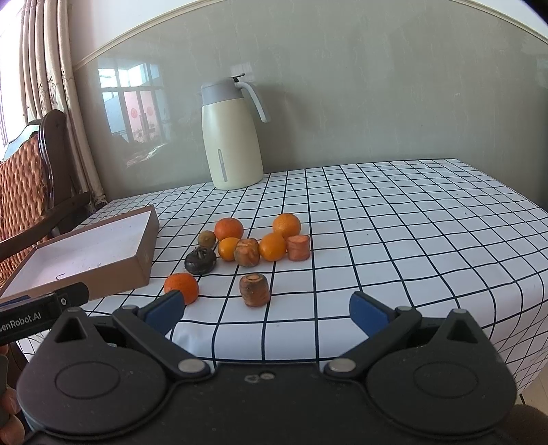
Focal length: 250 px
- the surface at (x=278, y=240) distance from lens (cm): 31.3
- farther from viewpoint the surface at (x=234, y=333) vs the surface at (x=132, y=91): surface at (x=132, y=91)
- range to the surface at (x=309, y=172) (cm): 64.0
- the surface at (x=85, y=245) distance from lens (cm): 45.3
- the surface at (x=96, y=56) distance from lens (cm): 58.1
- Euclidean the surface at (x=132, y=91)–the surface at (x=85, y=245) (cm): 51.5
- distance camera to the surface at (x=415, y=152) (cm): 63.0
